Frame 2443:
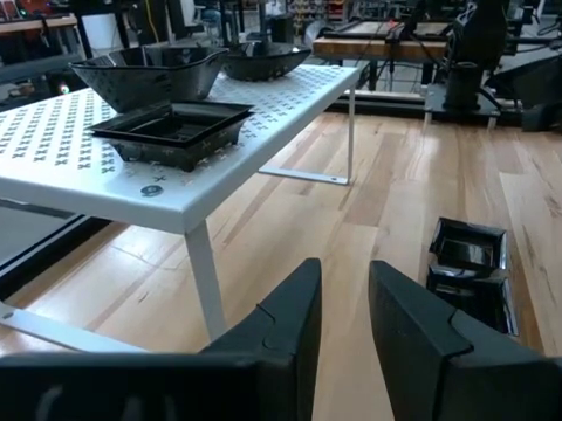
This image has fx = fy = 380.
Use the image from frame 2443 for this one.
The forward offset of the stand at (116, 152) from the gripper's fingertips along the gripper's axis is 4.5 inches.
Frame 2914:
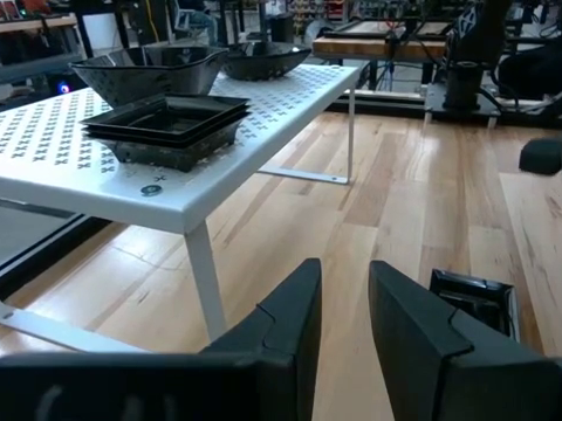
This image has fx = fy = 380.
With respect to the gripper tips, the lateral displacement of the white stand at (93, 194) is 4.4 inches left.
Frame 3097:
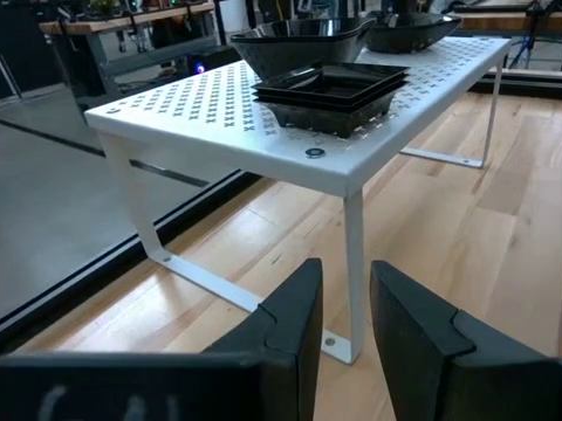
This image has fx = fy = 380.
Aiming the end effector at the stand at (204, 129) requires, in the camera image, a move up.
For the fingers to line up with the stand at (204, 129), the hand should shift 3.2 inches left.
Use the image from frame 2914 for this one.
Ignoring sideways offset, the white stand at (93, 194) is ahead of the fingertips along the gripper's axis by 2.6 inches.
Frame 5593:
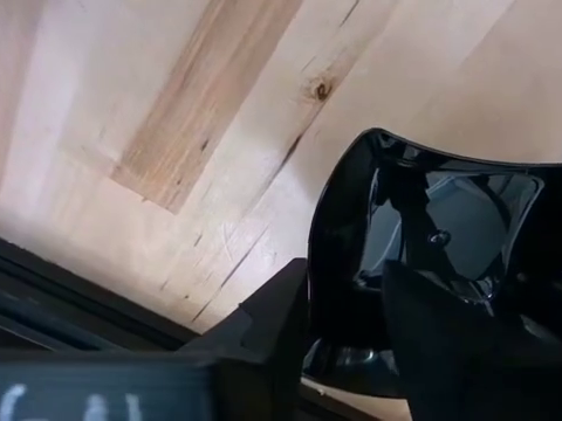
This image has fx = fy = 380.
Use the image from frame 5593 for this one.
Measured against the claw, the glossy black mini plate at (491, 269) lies right.
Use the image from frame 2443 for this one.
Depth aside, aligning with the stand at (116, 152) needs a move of 4.9 inches left and 0.6 inches up.
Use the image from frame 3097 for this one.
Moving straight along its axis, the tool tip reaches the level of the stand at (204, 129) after 5.6 inches.
